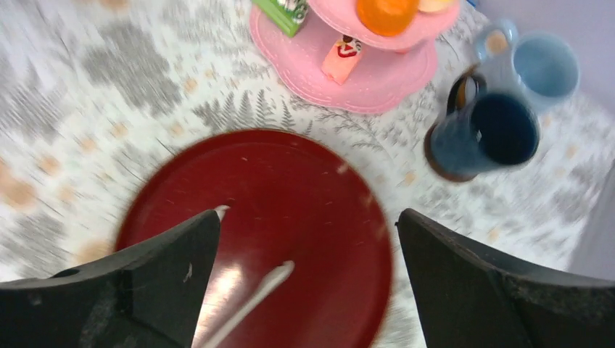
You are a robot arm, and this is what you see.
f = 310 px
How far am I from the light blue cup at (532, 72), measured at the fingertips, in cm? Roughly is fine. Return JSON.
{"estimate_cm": 40}
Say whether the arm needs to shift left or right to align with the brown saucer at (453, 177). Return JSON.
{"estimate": "right"}
